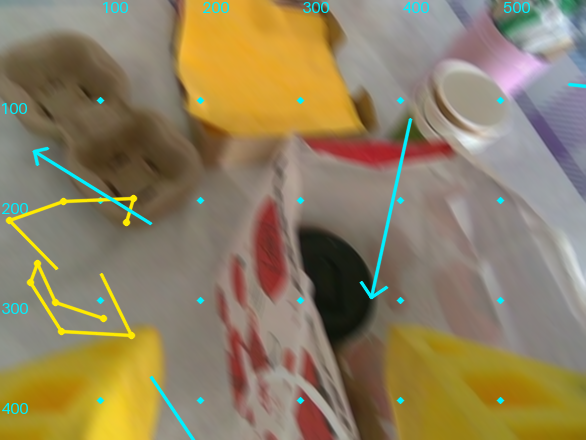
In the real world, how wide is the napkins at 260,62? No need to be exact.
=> 21 cm
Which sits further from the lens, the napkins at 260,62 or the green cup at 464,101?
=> the napkins
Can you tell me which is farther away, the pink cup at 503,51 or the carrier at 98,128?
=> the pink cup
